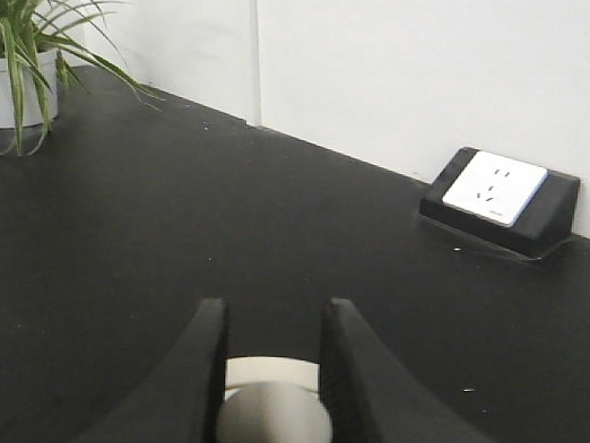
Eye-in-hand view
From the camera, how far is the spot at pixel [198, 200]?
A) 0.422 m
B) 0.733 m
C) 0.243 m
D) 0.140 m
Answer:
B)
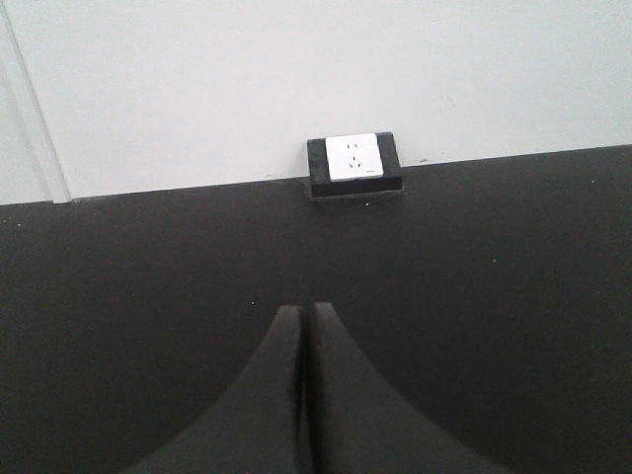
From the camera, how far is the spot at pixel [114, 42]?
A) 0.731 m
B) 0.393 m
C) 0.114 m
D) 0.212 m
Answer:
A)
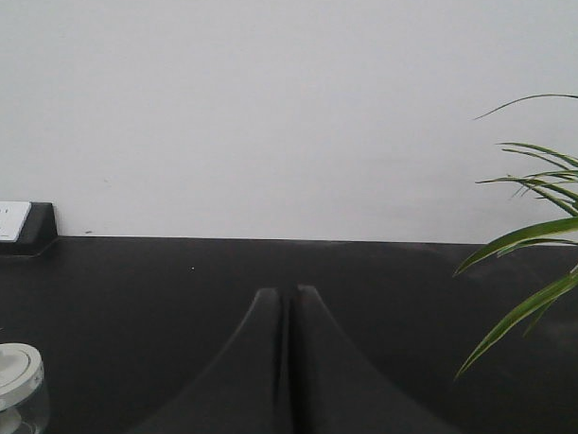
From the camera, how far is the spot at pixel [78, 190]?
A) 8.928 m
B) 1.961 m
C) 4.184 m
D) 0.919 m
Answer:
D)
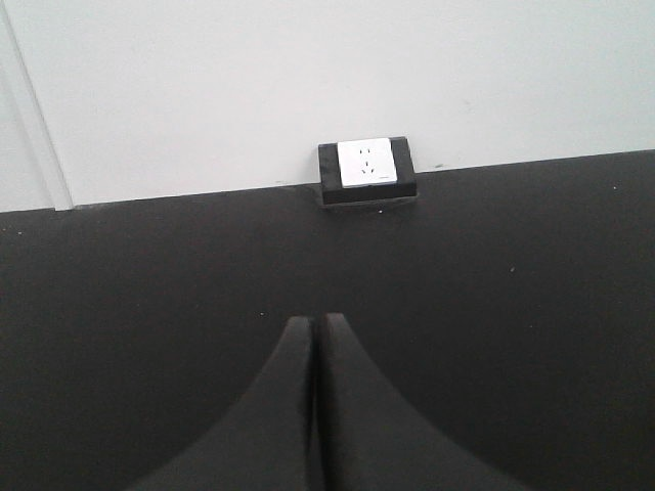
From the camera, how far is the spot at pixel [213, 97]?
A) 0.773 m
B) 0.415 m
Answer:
A)
